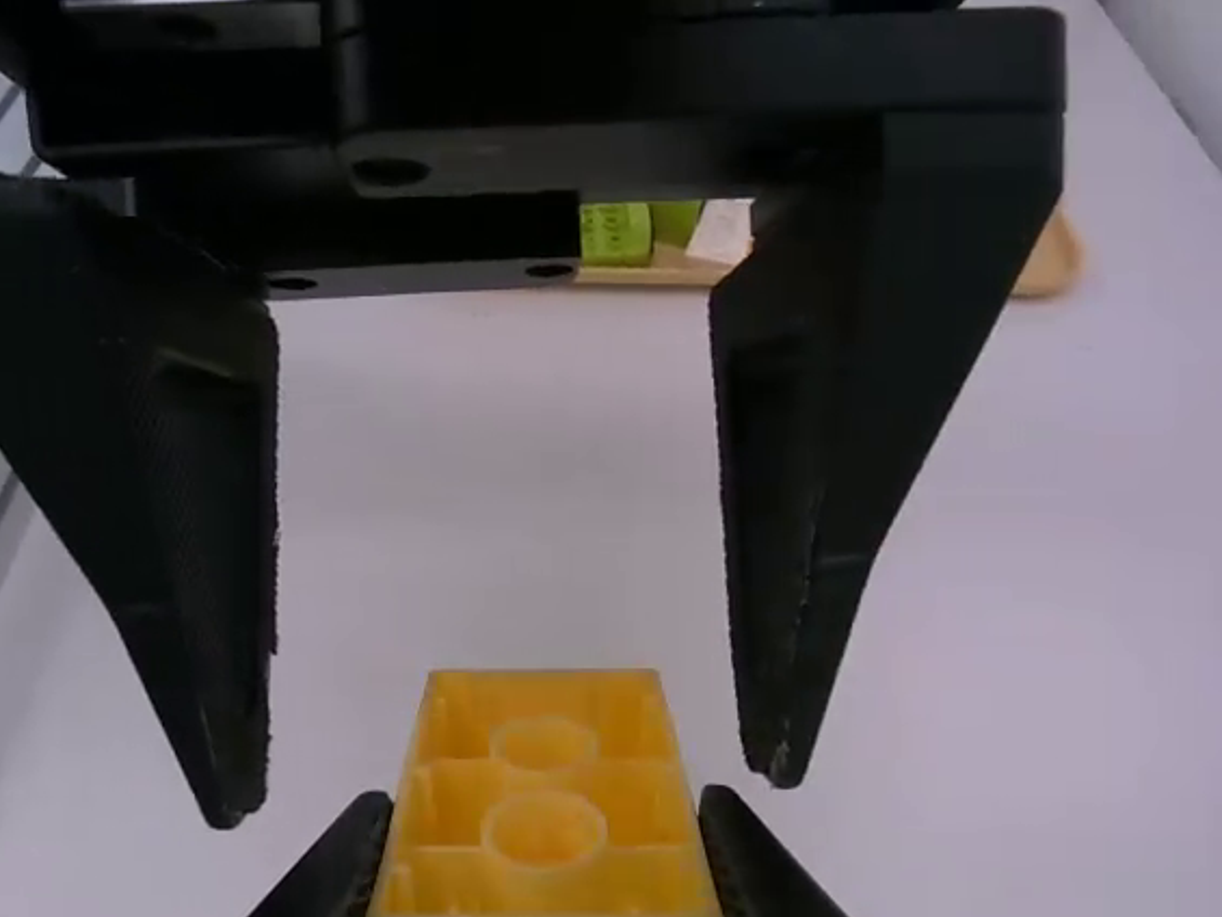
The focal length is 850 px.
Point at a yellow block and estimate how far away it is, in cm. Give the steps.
Pixel: (591, 879)
Endpoints: (390, 833), (697, 833)
Apparent size = 697 − 390 = 307 px
Physical size ≈ 3.2 cm
Depth = focal length × physical size ÷ apparent size = 850 × 3.2 ÷ 307 = 8.9 cm
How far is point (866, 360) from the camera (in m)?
0.086
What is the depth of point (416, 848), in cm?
8.5
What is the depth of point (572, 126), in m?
0.078
